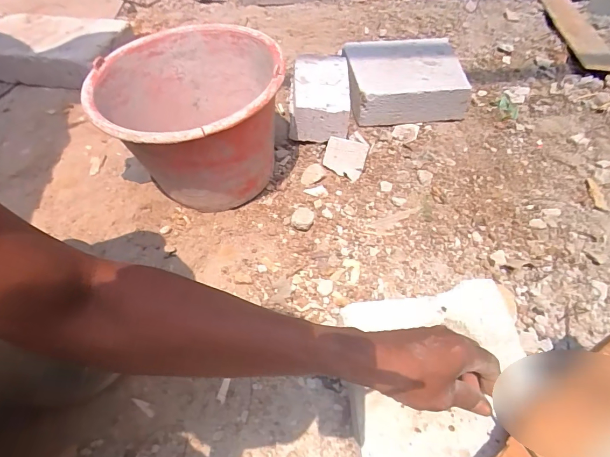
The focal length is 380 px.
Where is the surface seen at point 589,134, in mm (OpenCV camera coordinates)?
(551, -182, 723)

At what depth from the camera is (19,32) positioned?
88.3 centimetres

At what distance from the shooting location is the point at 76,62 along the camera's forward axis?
0.80 meters

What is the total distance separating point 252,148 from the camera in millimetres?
537

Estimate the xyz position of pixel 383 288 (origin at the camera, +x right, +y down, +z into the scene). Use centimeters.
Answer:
(11.6, 8.9, 55.2)

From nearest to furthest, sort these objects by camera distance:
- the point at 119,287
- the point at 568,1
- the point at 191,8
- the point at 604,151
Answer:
the point at 119,287 → the point at 604,151 → the point at 568,1 → the point at 191,8

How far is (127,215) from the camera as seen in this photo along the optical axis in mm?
634

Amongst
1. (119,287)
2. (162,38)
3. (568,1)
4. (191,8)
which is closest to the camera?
(119,287)

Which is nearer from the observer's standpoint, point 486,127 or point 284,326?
point 284,326

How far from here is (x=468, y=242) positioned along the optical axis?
587mm

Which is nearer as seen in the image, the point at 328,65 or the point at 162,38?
the point at 162,38

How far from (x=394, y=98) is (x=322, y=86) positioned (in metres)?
0.14

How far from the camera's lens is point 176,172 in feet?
1.75

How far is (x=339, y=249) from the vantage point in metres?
0.59

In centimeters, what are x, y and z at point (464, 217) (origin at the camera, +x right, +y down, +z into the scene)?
(26.2, -1.8, 61.6)

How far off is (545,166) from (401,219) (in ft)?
0.96

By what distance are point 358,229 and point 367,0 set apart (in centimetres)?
80.0

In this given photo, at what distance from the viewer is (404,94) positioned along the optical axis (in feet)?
2.29

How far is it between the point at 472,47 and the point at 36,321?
100.4 centimetres

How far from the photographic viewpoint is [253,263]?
1.893 ft

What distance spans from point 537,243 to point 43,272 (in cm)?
62.7

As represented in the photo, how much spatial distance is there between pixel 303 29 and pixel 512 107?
0.57 meters

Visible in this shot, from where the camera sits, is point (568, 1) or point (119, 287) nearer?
point (119, 287)
